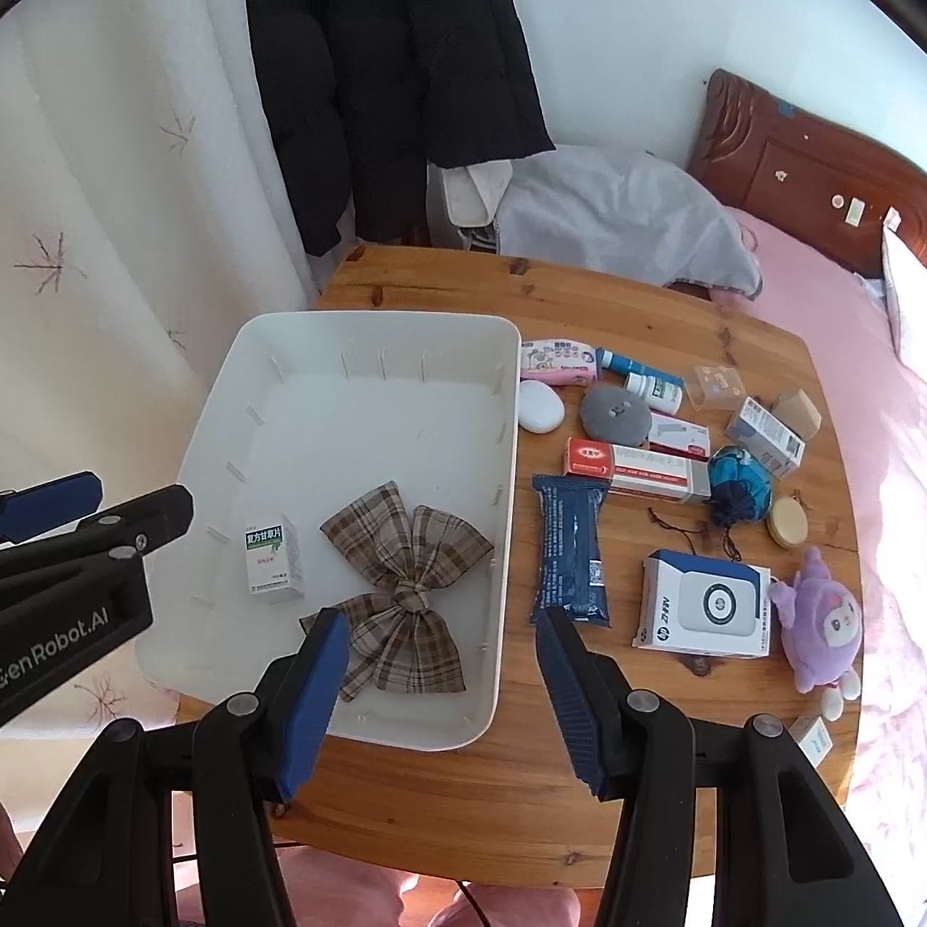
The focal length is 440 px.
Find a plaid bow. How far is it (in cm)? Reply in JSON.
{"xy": [404, 648], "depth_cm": 31.6}
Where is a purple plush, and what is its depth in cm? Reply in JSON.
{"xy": [808, 645], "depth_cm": 26.4}
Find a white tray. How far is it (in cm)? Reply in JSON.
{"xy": [325, 407], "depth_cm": 41.6}
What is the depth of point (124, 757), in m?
0.055
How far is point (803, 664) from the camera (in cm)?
26.4
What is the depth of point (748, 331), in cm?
46.6
